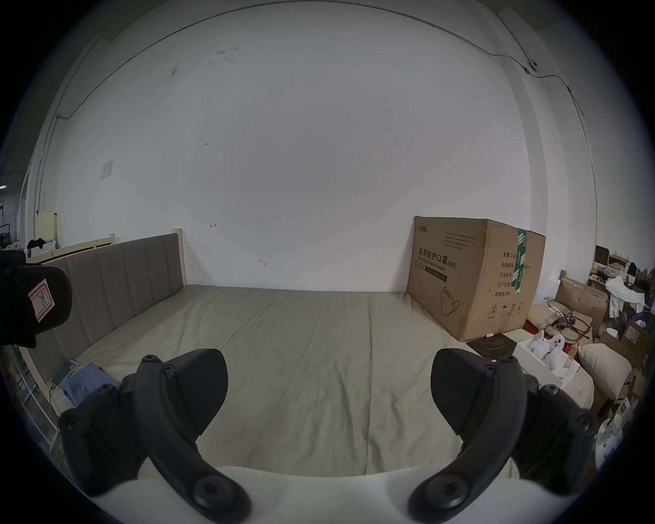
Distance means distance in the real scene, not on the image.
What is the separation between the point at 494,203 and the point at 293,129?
153.0 cm

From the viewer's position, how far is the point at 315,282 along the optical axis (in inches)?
45.90

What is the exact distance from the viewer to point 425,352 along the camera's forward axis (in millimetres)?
579

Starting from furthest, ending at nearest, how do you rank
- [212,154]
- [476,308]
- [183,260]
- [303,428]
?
[183,260]
[212,154]
[476,308]
[303,428]

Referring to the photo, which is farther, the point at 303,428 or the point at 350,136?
the point at 350,136

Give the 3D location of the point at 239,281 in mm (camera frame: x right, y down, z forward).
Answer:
(-555, 121, 1139)

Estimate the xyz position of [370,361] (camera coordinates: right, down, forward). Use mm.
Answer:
(138, 313, 552)

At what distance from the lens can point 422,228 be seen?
1031 millimetres

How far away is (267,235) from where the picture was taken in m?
1.089

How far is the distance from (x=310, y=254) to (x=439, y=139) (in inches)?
45.74

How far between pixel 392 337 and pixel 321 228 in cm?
69.7

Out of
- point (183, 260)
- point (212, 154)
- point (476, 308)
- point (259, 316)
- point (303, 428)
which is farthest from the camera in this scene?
point (183, 260)

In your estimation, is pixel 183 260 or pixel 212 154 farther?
pixel 183 260

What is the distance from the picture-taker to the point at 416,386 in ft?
1.417

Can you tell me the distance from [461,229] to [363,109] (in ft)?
2.980

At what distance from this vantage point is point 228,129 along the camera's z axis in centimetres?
92.3

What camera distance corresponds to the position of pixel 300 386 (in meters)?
0.444

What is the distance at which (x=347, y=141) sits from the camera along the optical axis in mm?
988

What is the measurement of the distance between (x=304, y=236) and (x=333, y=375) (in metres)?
0.784

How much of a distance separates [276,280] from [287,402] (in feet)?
2.713

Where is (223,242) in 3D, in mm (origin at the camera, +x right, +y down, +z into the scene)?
(-636, -121, 1081)

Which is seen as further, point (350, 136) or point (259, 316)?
point (350, 136)

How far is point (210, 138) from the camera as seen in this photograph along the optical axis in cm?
92.5
